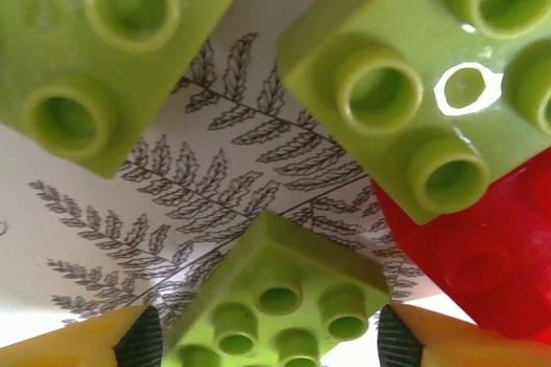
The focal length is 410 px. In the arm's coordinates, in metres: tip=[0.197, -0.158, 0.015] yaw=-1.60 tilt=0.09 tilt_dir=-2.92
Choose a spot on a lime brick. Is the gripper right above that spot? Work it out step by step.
Lime brick: at (263, 337)
Where the gripper would land: (269, 324)
Error right in the image ≈ -0.002 m
Error up in the image ≈ 0.002 m
Image right, in the arm's axes = (cos(yaw), sin(yaw)) = (cos(-1.60), sin(-1.60)) = (-0.029, -1.000)
Image up, in the arm's axes = (-sin(yaw), cos(yaw)) = (1.000, -0.029)
Move = error right × image right + error up × image up = -0.002 × (-0.029, -1.000) + 0.002 × (1.000, -0.029) = (0.002, 0.002) m
Target = tip + move = (0.197, -0.158) + (0.002, 0.002) = (0.199, -0.156) m
Length of the move = √(0.002² + 0.002²) = 0.003 m
Lined up (within 0.02 m)? 0.003 < 0.02, so yes
